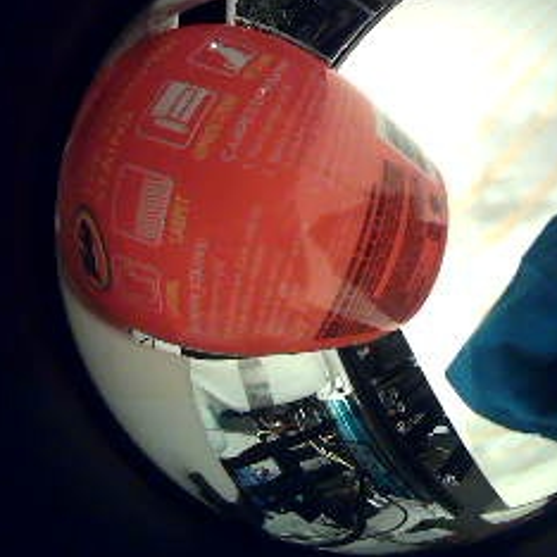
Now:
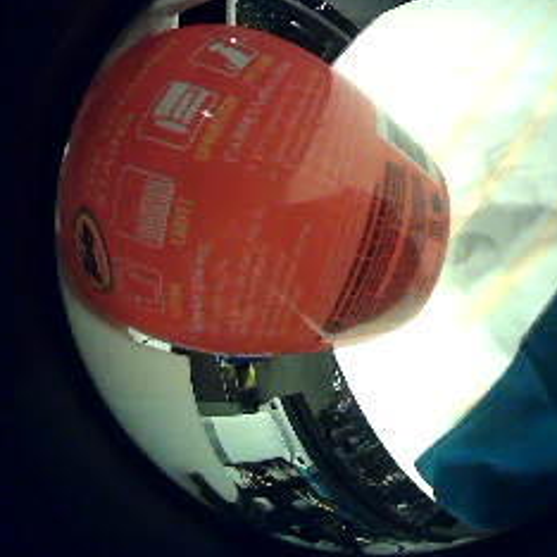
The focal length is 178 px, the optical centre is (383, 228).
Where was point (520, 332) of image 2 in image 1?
[521, 253]
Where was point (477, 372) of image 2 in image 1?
[494, 282]
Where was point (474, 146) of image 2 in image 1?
[497, 134]
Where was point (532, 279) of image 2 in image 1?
[528, 221]
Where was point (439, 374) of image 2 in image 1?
[467, 286]
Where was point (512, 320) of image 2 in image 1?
[516, 245]
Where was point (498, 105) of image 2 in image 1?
[516, 106]
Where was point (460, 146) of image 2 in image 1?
[487, 132]
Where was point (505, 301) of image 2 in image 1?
[512, 233]
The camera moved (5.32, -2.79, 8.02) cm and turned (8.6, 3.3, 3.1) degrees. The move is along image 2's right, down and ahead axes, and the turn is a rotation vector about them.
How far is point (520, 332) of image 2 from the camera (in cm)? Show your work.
Match in image 1: (521, 253)
Lens distortion: too large to triangulate
Depth ≈ 9.7 cm
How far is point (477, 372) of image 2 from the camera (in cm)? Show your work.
Match in image 1: (494, 282)
Lens distortion: too large to triangulate
Depth ≈ 10.6 cm
